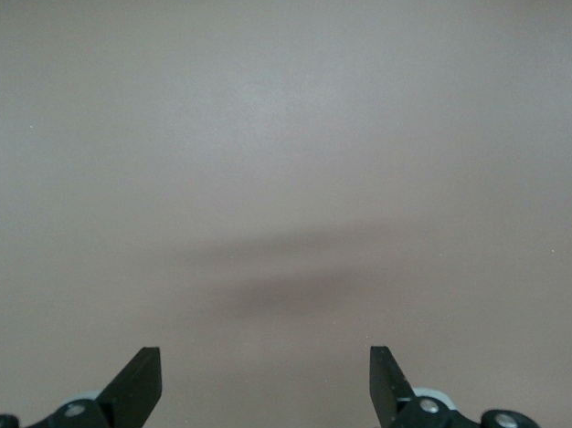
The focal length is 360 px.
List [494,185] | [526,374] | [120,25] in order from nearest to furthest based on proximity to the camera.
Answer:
[120,25], [494,185], [526,374]

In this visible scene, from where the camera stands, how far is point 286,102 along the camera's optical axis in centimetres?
52.7

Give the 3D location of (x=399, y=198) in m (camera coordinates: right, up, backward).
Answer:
(0.179, 0.024, -0.554)

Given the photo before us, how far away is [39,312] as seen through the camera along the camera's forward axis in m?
0.566

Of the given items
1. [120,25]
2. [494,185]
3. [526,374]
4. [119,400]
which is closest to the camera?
[119,400]

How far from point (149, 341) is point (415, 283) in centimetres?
44.7

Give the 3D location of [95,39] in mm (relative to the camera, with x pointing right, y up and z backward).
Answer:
(-272, 249, -506)

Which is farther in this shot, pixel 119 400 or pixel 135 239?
pixel 135 239

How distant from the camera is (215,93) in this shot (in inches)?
20.55

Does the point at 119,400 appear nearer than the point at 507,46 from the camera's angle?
Yes

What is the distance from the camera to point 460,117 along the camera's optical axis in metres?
0.537

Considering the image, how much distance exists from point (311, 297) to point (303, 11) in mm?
432

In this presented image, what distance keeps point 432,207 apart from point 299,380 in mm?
363

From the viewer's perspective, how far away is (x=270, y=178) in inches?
21.39

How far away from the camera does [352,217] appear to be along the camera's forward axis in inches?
21.90

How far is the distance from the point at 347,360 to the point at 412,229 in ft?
0.804

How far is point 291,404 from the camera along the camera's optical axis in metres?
0.604

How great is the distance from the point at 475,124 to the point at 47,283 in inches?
28.15

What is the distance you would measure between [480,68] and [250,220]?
0.415 meters

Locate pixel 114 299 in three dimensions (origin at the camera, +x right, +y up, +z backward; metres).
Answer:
(-0.275, -0.138, -0.567)

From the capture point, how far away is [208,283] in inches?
22.30

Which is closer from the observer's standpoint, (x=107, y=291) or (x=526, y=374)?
(x=107, y=291)

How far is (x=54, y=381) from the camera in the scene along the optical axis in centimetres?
58.5
